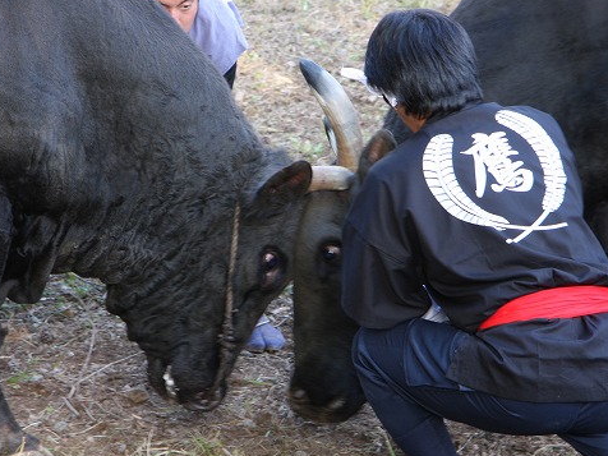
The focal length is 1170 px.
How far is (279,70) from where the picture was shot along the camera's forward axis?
8255 millimetres

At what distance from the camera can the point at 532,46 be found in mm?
4723

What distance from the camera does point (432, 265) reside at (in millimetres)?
3711

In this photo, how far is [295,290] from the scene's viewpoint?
467 cm

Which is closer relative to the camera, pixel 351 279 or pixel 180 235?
pixel 351 279

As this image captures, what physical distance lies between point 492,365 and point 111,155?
5.45ft

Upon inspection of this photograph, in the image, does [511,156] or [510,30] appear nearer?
[511,156]

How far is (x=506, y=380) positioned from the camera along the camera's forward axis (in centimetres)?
366

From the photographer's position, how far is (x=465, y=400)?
12.5ft

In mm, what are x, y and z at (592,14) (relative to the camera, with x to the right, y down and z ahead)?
(1142, -846, 4651)

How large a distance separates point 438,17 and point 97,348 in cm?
233

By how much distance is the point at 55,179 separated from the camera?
416 centimetres

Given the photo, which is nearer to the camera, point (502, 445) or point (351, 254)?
point (351, 254)

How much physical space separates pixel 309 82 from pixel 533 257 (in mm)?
1354

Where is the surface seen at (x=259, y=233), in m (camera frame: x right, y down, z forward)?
(-0.17, 0.02, 4.64)

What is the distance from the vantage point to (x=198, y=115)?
14.9ft

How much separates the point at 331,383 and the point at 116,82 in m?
1.43

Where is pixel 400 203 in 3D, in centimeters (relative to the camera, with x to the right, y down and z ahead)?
(31, -8, 372)

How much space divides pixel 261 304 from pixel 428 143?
1.31 metres

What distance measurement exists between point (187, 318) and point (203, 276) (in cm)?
20

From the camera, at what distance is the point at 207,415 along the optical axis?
4.90m
